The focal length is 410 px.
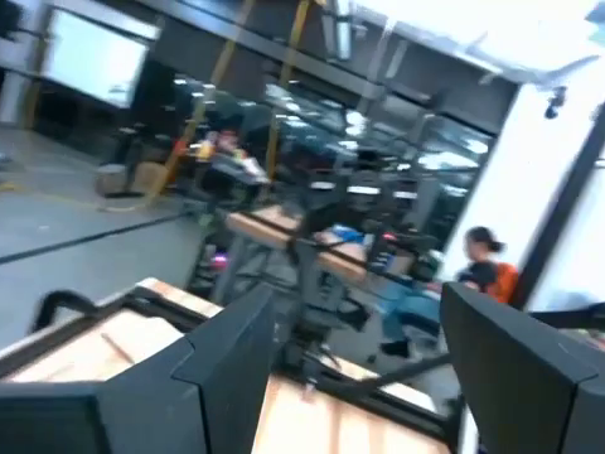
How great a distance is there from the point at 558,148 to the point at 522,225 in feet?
2.90

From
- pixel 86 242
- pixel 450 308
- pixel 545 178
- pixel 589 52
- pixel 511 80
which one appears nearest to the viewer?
pixel 450 308

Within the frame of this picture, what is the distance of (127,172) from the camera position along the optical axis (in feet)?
14.74

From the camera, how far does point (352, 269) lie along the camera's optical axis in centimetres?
207.4

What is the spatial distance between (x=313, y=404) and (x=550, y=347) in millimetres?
786

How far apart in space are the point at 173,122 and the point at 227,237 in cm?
221.2

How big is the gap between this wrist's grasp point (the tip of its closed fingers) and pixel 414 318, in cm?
275.5

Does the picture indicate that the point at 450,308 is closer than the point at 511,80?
Yes

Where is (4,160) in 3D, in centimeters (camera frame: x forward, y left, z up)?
(356.9, 253.9, 56.4)

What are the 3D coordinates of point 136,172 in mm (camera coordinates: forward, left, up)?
(4654, 1852, 614)

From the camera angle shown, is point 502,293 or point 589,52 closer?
point 502,293

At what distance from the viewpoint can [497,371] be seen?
0.254ft

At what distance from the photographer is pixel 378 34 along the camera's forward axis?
15.600ft

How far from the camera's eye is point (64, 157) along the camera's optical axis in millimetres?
5020

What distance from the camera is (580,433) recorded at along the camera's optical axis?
5.6 centimetres

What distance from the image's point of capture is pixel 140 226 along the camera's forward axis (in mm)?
3863

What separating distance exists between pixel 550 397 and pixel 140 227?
13.341ft

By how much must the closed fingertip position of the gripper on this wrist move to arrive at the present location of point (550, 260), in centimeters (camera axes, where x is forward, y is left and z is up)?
(64.9, -46.1, -4.4)

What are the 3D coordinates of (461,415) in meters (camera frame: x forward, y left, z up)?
(0.801, -0.322, -0.380)

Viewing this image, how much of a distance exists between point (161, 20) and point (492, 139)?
4.12m

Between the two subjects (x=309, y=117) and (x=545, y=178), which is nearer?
(x=545, y=178)

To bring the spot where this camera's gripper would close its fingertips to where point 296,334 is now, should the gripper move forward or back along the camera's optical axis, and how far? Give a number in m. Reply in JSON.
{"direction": "forward", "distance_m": 0.738}

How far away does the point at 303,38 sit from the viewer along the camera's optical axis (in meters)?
4.77

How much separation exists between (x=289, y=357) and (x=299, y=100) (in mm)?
4351

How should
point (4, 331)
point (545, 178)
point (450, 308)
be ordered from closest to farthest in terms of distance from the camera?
point (450, 308)
point (4, 331)
point (545, 178)

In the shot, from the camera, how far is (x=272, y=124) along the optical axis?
189.56 inches

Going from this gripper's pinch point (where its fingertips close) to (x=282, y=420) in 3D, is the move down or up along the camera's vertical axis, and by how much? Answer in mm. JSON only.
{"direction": "down", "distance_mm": 315}
